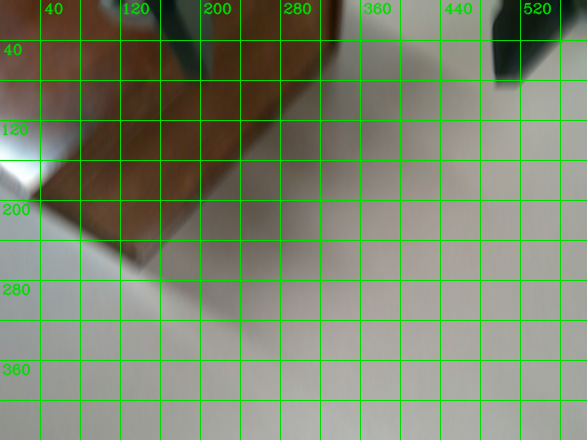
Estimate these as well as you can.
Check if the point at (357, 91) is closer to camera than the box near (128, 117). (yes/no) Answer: No
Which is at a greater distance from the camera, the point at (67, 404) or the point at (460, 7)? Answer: The point at (460, 7)
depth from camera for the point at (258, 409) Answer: 46.5 cm
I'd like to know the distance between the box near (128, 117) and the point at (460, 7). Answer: 46.3 cm
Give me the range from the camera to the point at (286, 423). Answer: 46.1 cm
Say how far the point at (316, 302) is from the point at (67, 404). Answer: 26.4 cm
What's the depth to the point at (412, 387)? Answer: 46.7 cm
